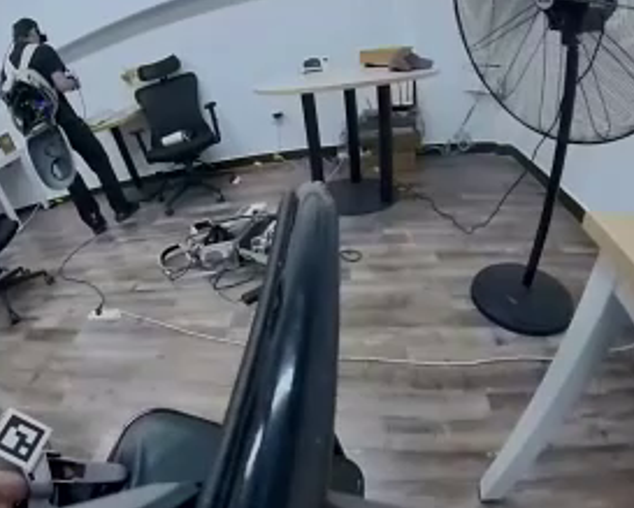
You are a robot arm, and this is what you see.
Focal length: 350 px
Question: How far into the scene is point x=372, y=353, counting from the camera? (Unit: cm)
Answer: 122.4 centimeters

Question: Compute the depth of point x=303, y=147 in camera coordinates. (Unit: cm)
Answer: 309.5 centimeters

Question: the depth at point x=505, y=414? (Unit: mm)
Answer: 979 millimeters

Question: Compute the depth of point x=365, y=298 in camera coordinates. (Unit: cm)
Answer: 148.5 centimeters

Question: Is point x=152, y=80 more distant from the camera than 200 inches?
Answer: No

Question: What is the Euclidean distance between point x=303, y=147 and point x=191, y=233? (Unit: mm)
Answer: 1417 millimeters

